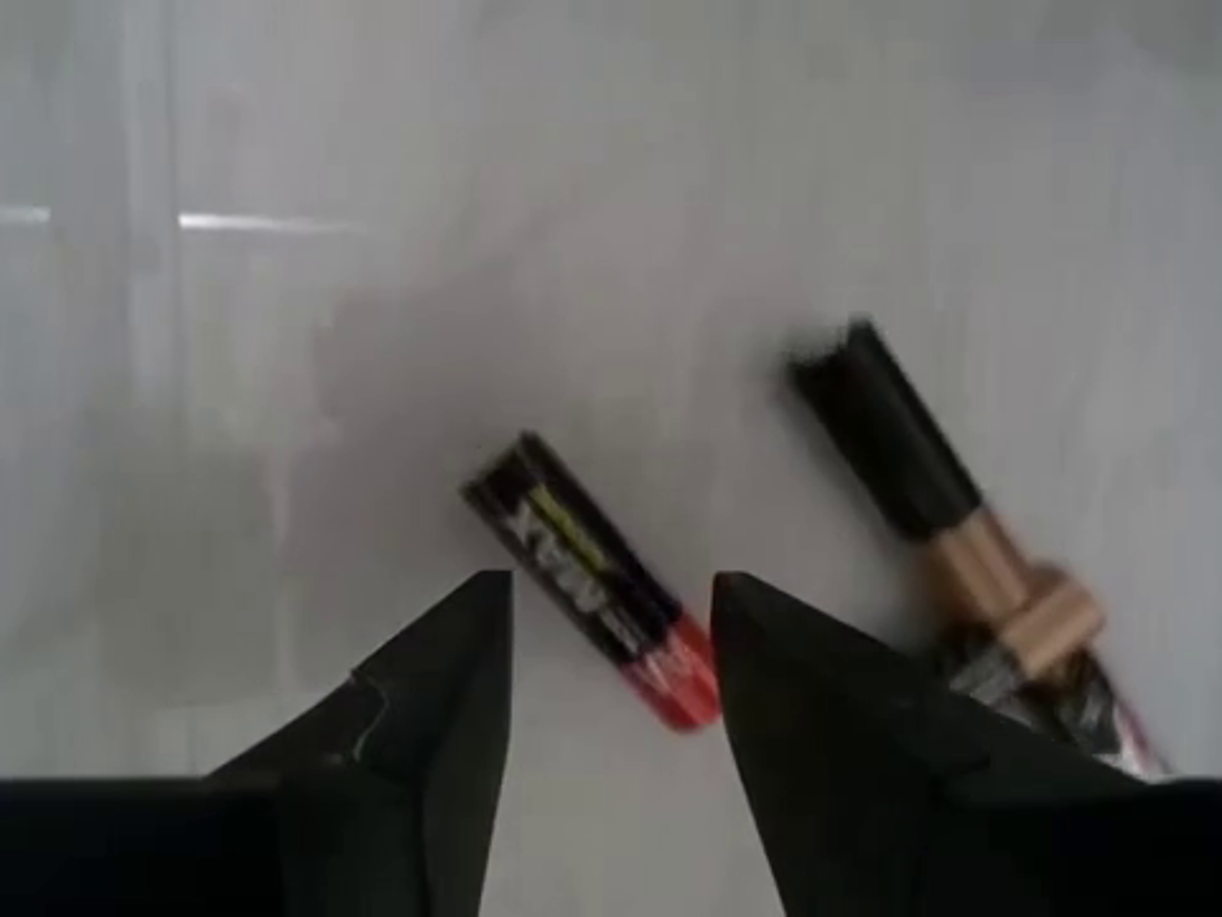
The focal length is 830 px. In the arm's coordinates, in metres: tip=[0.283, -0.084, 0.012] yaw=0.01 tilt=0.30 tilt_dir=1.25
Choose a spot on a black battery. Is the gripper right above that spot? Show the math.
Black battery: at (599, 584)
Where the gripper would land: (600, 595)
Gap right in the picture ~ 0.000 m
Gap up in the picture ~ 0.001 m
Picture right, in the arm's axes = (cos(yaw), sin(yaw)) = (cos(0.01), sin(0.01)) = (1.000, 0.010)
Picture up, in the arm's axes = (-sin(yaw), cos(yaw)) = (-0.010, 1.000)
Move = gap right * picture right + gap up * picture up = 0.000 * (1.000, 0.010) + 0.001 * (-0.010, 1.000) = (0.000, 0.001) m
New position = tip + move = (0.283, -0.084) + (0.000, 0.001) = (0.283, -0.083) m
Distance to move = sqrt(0.000**2 + 0.001**2) = 0.001 m
Lined up (within 0.02 m)? 0.001 < 0.02, so yes
